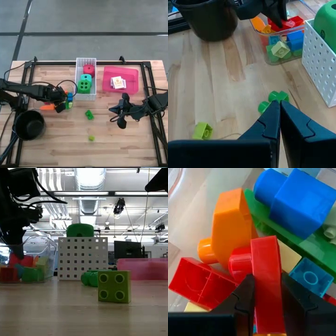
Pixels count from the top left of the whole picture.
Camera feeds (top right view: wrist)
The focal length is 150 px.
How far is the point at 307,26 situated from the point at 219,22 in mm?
273

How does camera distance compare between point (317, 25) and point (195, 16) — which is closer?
point (317, 25)

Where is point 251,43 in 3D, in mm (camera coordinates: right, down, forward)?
(0, -127, 479)

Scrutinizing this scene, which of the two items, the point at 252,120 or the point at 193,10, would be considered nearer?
the point at 252,120

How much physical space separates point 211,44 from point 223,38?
0.045 m

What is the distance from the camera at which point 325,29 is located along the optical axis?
9.38 inches

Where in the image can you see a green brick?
(277, 98)

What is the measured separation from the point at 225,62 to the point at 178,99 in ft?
0.505

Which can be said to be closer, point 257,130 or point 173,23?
point 257,130

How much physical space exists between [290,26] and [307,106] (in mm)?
212

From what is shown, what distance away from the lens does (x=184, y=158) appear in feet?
0.125

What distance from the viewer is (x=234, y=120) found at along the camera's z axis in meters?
0.331

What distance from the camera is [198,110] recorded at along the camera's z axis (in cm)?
36.5

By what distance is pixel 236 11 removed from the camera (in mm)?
344

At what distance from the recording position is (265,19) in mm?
552

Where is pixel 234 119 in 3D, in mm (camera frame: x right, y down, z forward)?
(-38, 76, 332)

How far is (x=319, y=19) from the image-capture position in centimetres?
25.0

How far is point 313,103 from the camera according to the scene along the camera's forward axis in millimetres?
316
